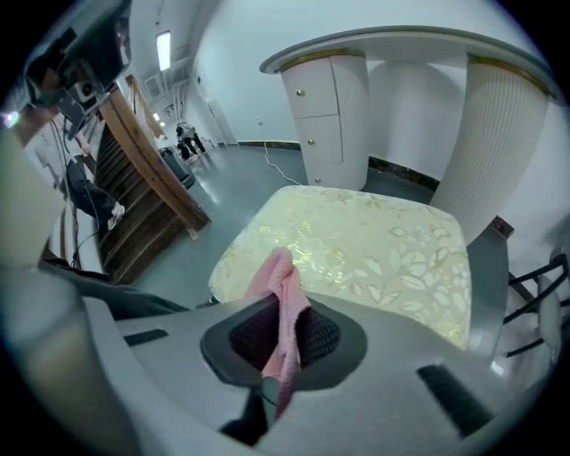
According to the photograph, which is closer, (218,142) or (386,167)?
(386,167)

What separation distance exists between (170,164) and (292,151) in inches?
71.17

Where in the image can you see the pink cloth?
(280, 290)

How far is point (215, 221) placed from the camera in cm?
102.0

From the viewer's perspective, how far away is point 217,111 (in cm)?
232.3

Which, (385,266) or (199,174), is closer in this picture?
(385,266)

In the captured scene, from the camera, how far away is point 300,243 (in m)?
0.174

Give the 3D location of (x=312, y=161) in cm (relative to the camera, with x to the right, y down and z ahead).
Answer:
(14.6, -33.8, 68.2)

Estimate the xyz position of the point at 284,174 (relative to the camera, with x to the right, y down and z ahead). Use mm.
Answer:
(-8, -462, 1199)

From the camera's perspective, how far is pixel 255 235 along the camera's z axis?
0.204m

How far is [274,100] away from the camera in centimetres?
115.8

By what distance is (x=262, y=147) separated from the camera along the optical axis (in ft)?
6.582

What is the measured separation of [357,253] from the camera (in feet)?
0.472

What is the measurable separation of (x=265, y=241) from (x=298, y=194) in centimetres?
11.0

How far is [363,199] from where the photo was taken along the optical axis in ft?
0.624

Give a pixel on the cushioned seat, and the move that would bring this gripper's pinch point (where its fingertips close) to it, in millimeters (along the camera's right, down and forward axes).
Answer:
(384, 246), offset (126, -26, 31)

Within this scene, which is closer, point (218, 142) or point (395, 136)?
point (395, 136)

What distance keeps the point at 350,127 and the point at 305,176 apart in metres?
0.602

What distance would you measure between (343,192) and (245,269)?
0.639ft
